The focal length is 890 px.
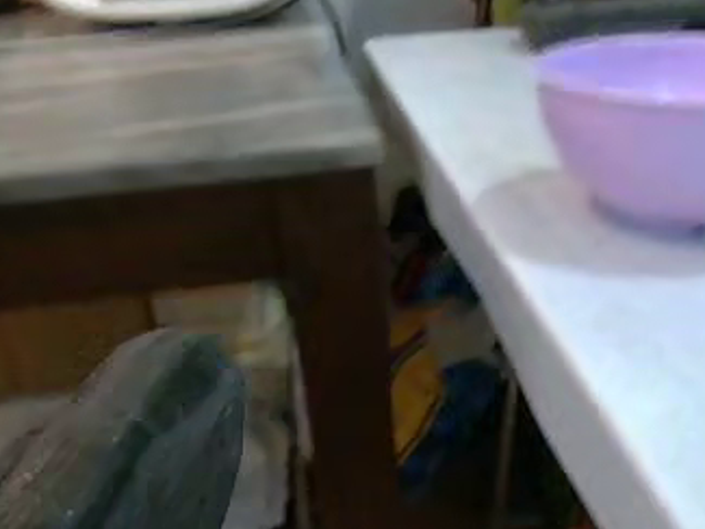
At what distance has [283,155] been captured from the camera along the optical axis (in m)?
0.52

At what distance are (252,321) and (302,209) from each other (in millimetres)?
641

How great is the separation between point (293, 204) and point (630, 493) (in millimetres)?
343

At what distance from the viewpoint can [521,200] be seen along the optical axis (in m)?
0.41

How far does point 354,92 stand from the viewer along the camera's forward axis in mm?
616

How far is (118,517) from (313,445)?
578 millimetres

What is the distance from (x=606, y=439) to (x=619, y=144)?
0.438ft

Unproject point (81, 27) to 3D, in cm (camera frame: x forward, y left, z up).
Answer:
(90.9, 26.1, 23.0)

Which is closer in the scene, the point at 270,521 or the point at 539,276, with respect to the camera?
the point at 539,276

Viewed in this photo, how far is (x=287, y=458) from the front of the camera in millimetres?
997

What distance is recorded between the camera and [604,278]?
12.93 inches

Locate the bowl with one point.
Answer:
(703, 115)

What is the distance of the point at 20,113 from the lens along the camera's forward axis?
0.62 meters

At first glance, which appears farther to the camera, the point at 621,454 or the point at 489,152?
the point at 489,152

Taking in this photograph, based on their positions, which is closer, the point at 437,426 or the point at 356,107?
the point at 356,107

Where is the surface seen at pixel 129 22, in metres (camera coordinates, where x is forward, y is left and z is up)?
(0.866, 0.205, 0.225)

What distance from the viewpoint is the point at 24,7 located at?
3.451 feet

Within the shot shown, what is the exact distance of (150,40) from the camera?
0.84 metres
